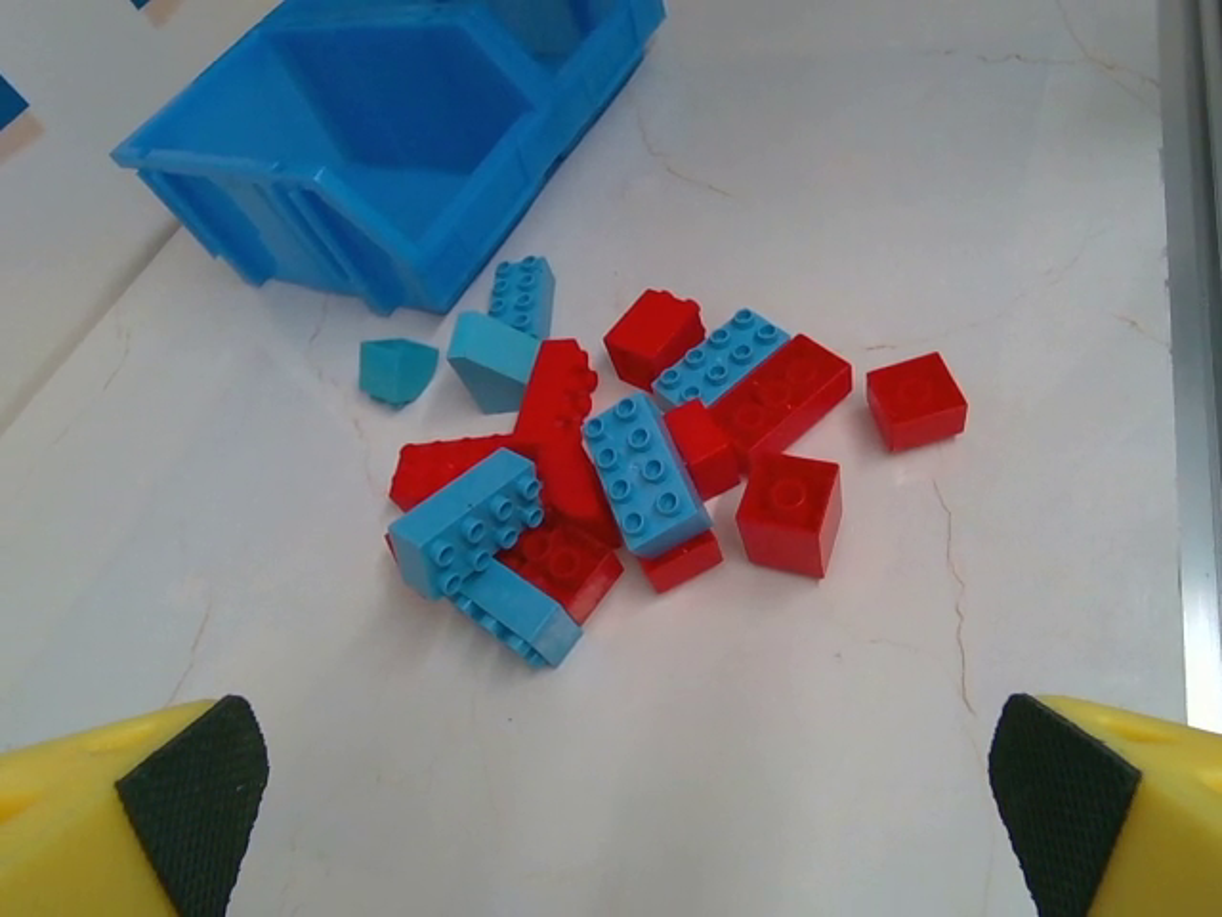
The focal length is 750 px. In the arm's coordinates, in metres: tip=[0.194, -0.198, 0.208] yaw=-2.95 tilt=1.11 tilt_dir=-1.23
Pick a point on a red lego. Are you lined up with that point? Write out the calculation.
Red lego: at (919, 405)
Going straight down, the gripper lands at: (799, 907)
Offset right in the image: about 0.078 m
Offset up in the image: about 0.174 m
Image right, in the arm's axes = (cos(yaw), sin(yaw)) = (cos(-2.95), sin(-2.95)) = (-0.982, -0.190)
Image up, in the arm's axes = (-sin(yaw), cos(yaw)) = (0.190, -0.982)
Move = offset right * image right + offset up * image up = 0.078 * (-0.982, -0.190) + 0.174 * (0.190, -0.982) = (-0.044, -0.186) m
Target = tip + move = (0.194, -0.198) + (-0.044, -0.186) = (0.150, -0.384) m
Length of the move = sqrt((-0.044)^2 + (-0.186)^2) = 0.191 m
Lined up (within 0.02 m)? 0.191 >= 0.02, so no
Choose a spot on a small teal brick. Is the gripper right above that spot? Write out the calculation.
Small teal brick: at (646, 486)
Going straight down, the gripper lands at: (799, 907)
Offset right in the image: about -0.034 m
Offset up in the image: about 0.144 m
Image right, in the arm's axes = (cos(yaw), sin(yaw)) = (cos(-2.95), sin(-2.95)) = (-0.982, -0.190)
Image up, in the arm's axes = (-sin(yaw), cos(yaw)) = (0.190, -0.982)
Move = offset right * image right + offset up * image up = -0.034 * (-0.982, -0.190) + 0.144 * (0.190, -0.982) = (0.061, -0.135) m
Target = tip + move = (0.194, -0.198) + (0.061, -0.135) = (0.255, -0.333) m
Length of the move = sqrt(0.061^2 + (-0.135)^2) = 0.148 m
Lined up (within 0.02 m)? 0.148 >= 0.02, so no
